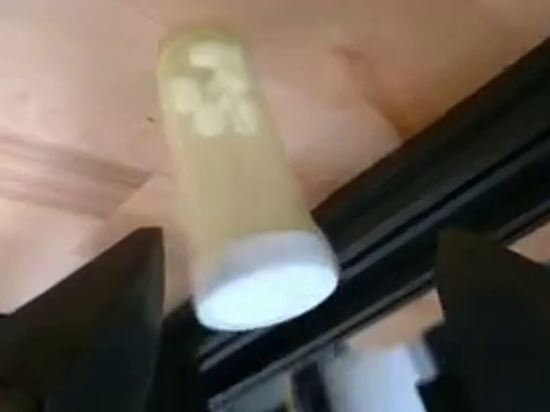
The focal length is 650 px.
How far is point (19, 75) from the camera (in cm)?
14.2
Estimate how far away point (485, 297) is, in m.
0.090
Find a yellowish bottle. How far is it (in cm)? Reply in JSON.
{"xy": [265, 265], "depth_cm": 11.1}
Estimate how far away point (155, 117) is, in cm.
16.5
